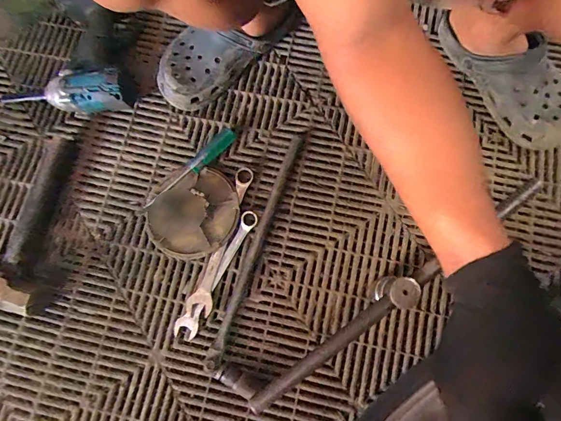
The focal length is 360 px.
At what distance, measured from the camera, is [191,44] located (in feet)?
1.836

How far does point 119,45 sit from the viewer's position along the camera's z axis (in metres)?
0.580

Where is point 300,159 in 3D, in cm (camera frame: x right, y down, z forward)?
(3.0, -8.0, 56.6)

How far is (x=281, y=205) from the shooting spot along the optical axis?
1.795 ft

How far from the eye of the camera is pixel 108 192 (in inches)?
22.49

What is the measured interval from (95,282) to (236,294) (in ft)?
0.693

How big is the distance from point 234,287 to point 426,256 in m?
0.283

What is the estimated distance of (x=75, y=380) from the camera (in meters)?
0.501

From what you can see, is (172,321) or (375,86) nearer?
(375,86)

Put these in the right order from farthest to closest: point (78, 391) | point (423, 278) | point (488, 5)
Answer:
point (78, 391) → point (423, 278) → point (488, 5)

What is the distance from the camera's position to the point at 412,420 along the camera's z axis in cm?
39.2

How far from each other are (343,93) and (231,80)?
0.313 m

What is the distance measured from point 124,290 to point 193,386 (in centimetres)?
16.7

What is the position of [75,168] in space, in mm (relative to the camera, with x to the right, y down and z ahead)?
(-324, -67, 575)

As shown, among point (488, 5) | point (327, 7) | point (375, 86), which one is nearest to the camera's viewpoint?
point (327, 7)

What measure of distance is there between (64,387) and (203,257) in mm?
255

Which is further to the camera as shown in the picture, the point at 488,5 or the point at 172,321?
the point at 172,321

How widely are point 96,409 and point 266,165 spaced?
1.357 feet

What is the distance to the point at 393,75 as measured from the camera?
0.962 ft

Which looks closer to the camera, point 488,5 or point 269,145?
point 488,5

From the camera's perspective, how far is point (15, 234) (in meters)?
0.534

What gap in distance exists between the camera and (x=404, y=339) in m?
0.508

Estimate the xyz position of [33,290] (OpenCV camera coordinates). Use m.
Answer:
(-0.336, 0.109, 0.495)
